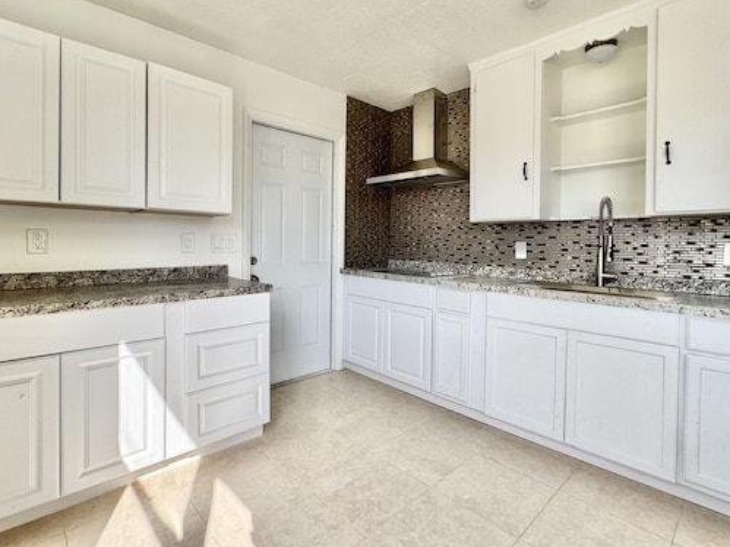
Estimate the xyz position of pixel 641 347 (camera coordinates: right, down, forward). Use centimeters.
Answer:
(128, 34, 177)

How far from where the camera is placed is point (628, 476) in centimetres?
190

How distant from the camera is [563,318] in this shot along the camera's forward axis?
199 cm

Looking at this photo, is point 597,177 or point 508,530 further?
point 597,177

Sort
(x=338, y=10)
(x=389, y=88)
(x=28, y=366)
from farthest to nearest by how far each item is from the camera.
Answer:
(x=389, y=88) → (x=338, y=10) → (x=28, y=366)

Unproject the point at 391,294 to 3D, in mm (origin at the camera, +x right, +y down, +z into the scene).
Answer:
(203, 151, 2920)

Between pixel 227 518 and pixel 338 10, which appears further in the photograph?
pixel 338 10

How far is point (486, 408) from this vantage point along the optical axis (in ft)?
7.80

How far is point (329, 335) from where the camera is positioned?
11.2ft

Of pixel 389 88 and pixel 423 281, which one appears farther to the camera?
pixel 389 88

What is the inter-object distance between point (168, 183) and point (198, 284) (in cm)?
59

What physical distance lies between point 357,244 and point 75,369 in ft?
7.53

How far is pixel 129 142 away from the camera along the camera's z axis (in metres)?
1.92

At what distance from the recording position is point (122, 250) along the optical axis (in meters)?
2.22

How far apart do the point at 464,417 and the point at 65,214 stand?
2.62 m

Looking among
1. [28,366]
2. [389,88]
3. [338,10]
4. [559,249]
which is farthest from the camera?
[389,88]

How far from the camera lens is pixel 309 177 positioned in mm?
3181

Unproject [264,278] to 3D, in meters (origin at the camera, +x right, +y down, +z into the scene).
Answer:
(-0.78, 0.03, 2.98)

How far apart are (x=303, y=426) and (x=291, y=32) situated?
245 cm

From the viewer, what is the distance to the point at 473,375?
7.99ft

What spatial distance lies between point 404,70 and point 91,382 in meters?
2.73

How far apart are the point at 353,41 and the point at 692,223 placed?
2267mm

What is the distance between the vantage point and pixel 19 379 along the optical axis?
4.95ft
